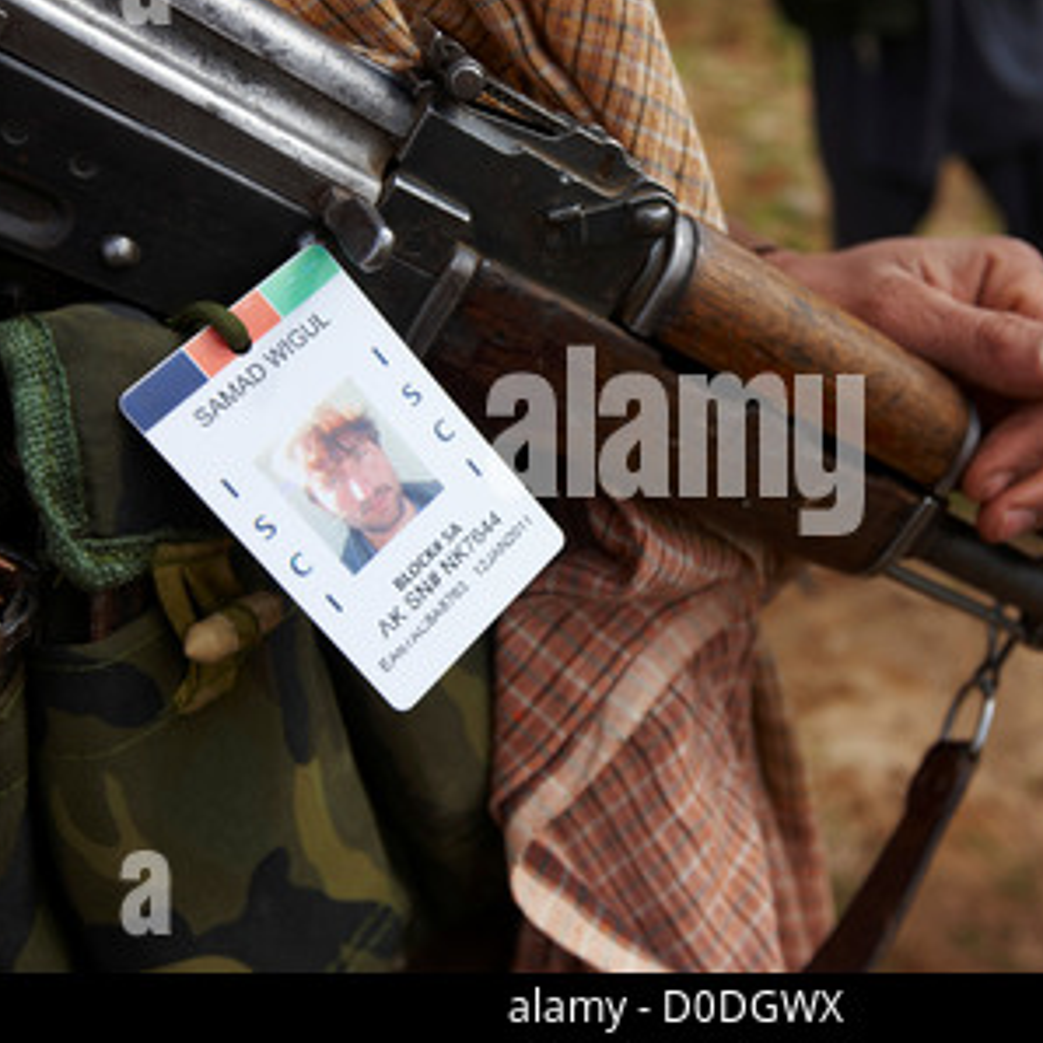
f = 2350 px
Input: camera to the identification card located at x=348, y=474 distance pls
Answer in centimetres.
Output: ~57.0 cm
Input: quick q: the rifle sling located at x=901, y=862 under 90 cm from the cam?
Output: yes
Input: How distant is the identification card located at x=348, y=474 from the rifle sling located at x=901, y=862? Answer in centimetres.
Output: ~25.0 cm
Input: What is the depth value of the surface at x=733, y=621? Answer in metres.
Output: ~0.680 m
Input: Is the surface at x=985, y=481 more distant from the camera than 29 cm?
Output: yes
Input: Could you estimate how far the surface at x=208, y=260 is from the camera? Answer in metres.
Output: ~0.570 m
